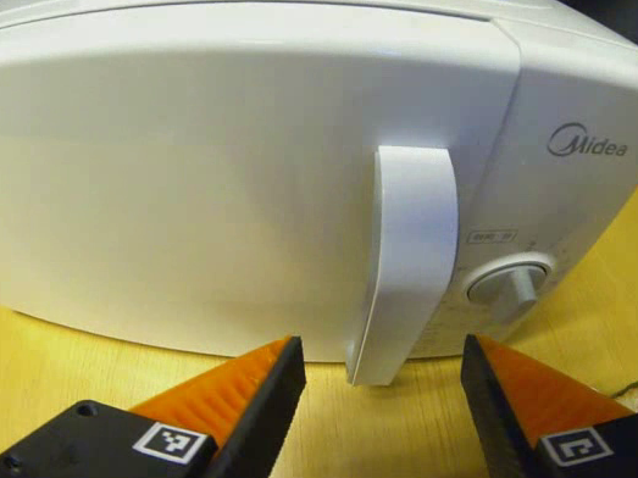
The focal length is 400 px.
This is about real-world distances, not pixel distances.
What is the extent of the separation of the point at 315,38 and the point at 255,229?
7.6 cm

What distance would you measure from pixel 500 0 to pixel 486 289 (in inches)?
5.44

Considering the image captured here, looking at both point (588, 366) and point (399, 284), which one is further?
point (588, 366)

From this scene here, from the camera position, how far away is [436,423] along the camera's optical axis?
224 mm

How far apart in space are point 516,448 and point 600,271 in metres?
0.339

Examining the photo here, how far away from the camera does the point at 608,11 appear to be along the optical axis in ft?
1.158

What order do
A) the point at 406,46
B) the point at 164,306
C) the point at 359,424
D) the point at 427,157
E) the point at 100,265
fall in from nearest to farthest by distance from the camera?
1. the point at 406,46
2. the point at 427,157
3. the point at 100,265
4. the point at 164,306
5. the point at 359,424

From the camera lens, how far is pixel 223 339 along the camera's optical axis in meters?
0.222

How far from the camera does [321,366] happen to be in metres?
0.257

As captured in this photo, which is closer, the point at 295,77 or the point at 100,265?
the point at 295,77

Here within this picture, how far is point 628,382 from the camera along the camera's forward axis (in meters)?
0.234

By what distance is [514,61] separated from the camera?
0.076m

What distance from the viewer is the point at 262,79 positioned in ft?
0.276

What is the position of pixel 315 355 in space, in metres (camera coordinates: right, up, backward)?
(-0.004, -0.083, -0.236)

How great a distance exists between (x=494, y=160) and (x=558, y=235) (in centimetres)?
6.1

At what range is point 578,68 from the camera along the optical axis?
75 mm

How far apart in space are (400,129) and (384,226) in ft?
0.094

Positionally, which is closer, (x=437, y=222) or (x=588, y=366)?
(x=437, y=222)

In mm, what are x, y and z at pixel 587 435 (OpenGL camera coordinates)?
(56, -55, -62)

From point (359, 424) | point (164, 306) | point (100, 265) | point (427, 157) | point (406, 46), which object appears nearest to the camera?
point (406, 46)

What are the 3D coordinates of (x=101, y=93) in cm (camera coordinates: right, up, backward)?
(-6.2, 4.1, -8.8)

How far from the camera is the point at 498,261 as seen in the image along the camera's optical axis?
0.490ft

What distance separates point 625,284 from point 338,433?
31.6 cm
